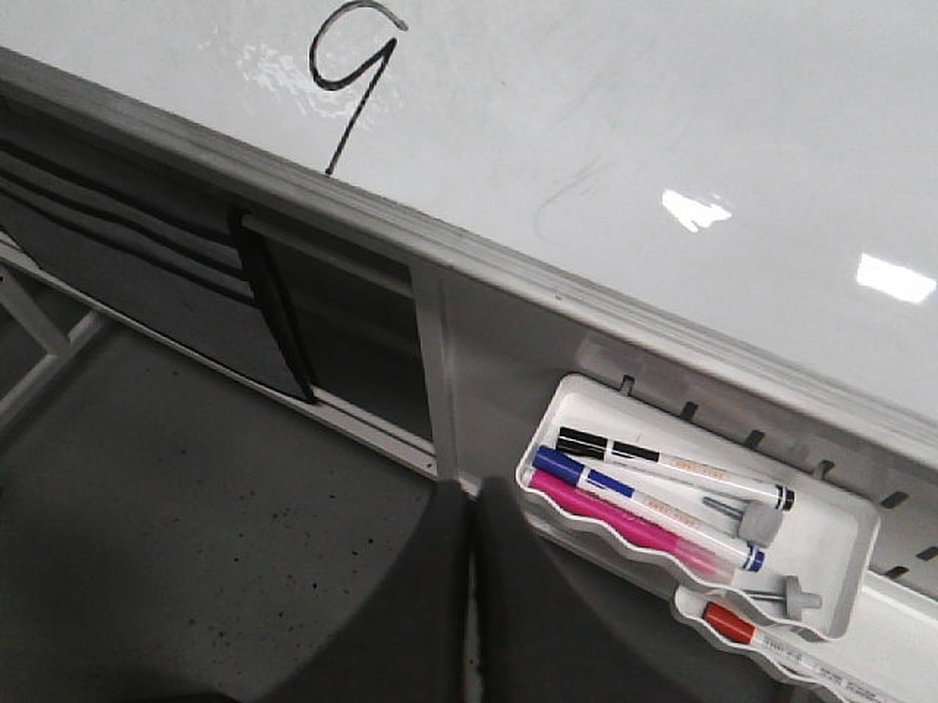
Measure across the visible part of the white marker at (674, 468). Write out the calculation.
True span ≈ 14.0 cm
Opposite edges: (559, 438), (793, 500)
Span in the image = √((793 − 559)² + (500 − 438)²) = 242 px
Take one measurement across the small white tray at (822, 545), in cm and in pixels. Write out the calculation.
True span ≈ 8.6 cm
Opposite edges: (671, 573), (729, 440)
Span in the image = √((729 − 671)² + (573 − 440)²) = 145 px
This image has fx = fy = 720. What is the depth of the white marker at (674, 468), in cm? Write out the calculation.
Distance from the camera = focal length × true span ÷ span in the image = 720 × 14.0 ÷ 242 = 41.7 cm
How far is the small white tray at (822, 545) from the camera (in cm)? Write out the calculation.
Distance from the camera = focal length × true span ÷ span in the image = 720 × 8.6 ÷ 145 = 42.7 cm
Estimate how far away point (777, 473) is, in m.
0.428
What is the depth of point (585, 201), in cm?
31.8
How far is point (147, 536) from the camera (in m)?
1.098
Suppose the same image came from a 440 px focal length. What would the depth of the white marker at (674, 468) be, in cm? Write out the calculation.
Distance from the camera = focal length × true span ÷ span in the image = 440 × 14.0 ÷ 242 = 25.5 cm
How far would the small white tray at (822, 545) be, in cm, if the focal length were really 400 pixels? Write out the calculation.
Distance from the camera = focal length × true span ÷ span in the image = 400 × 8.6 ÷ 145 = 23.7 cm
